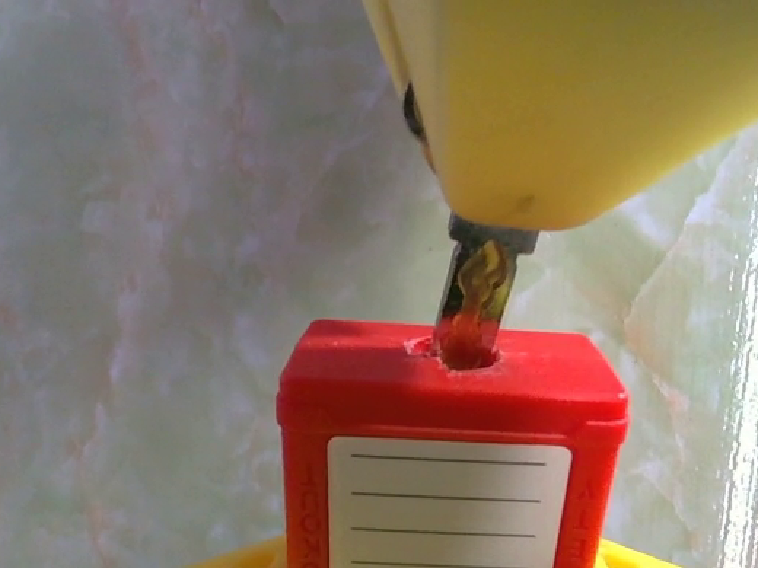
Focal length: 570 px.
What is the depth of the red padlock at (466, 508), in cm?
6.5
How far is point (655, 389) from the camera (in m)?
0.18
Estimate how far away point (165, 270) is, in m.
0.22
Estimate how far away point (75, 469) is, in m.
0.22
